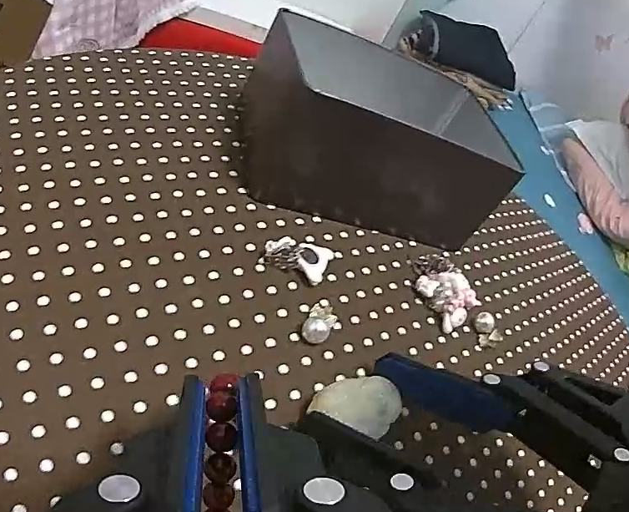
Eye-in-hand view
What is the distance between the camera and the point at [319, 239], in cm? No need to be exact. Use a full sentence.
The camera is separated from the point at [319, 239] by 26cm.

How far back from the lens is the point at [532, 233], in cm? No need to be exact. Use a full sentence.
Measured from the camera, the point at [532, 233] is 40cm away.

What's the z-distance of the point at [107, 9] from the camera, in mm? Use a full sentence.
The camera sees the point at [107, 9] at a depth of 700mm.

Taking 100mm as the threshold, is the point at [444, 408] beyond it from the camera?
Yep.

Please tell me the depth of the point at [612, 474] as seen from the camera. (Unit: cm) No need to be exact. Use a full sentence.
Looking through the camera, the point at [612, 474] is about 14cm away.

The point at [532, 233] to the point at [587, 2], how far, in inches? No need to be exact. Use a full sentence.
As the crow flies, the point at [532, 233] to the point at [587, 2] is 64in.

